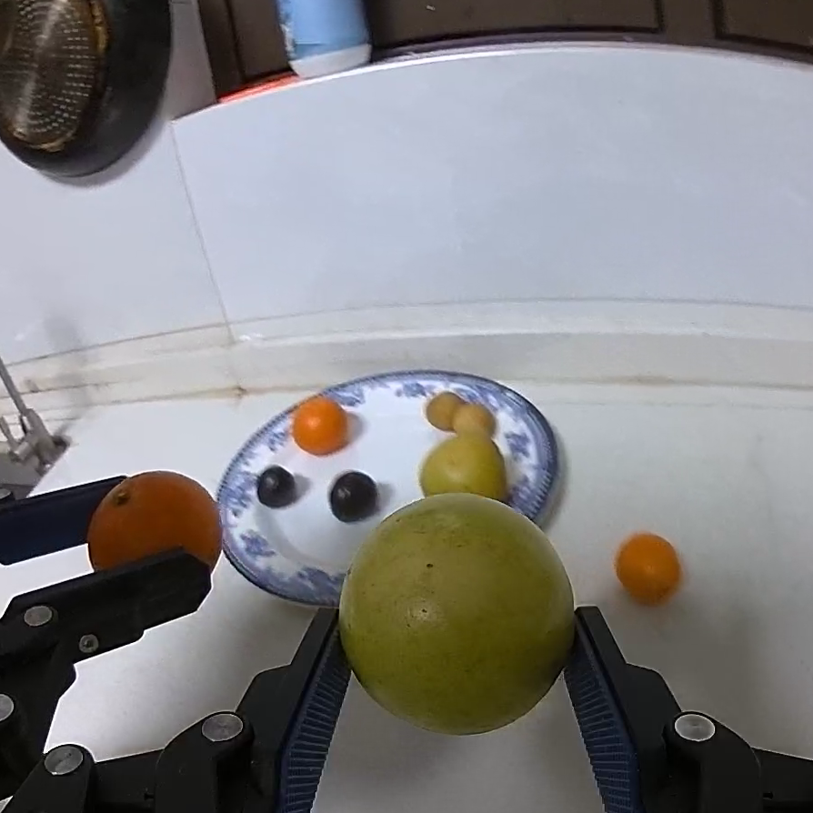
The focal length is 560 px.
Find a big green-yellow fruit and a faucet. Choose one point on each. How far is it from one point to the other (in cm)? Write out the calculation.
Big green-yellow fruit: at (456, 613), depth ≈ 9.5 cm
Faucet: at (35, 439), depth ≈ 44.0 cm
Difference in the image plane ≈ 42.1 cm
Depth difference = 44.0 - 9.5 = 34.5 cm
Total distance = sqrt(difference in the image plane^2 + depth difference^2) = sqrt(42.1^2 + 34.5^2) = 54.4 cm
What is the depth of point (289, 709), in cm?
8.2
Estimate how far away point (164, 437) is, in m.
0.436
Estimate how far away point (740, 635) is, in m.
0.238
